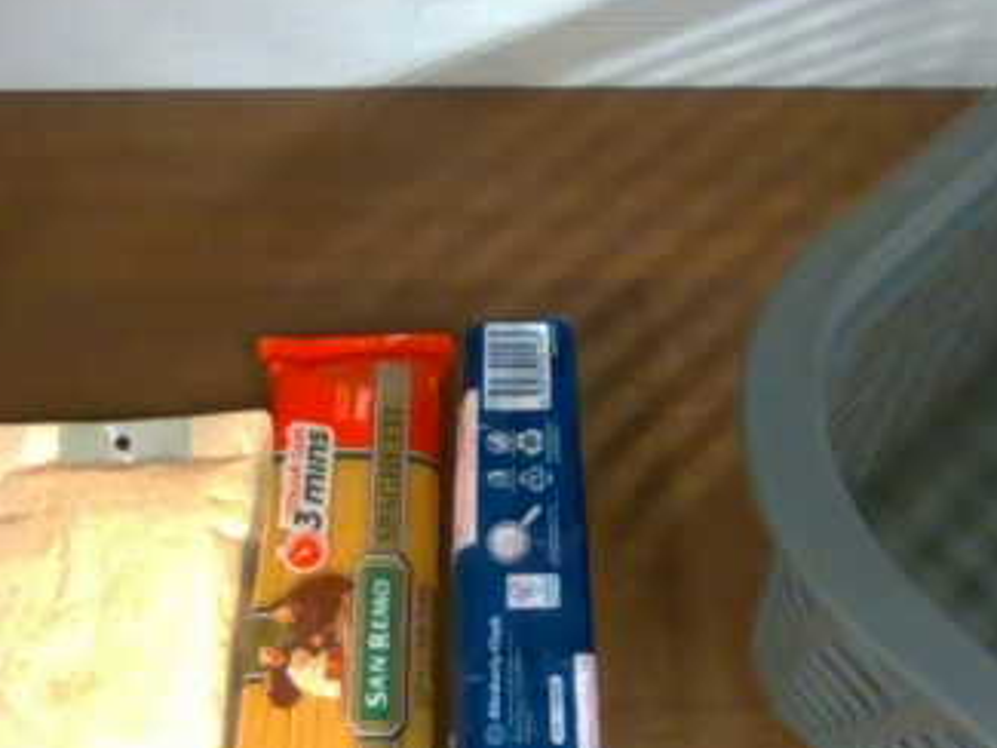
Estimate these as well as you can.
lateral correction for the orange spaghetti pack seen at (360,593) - Left
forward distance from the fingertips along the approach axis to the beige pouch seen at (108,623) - 28.1cm
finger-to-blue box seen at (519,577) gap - 33.2cm
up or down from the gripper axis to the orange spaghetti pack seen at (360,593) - Down
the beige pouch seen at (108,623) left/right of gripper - Left
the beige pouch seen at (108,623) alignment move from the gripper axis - Left: 20.3cm and down: 25.9cm
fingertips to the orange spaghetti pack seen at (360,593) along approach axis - 28.4cm
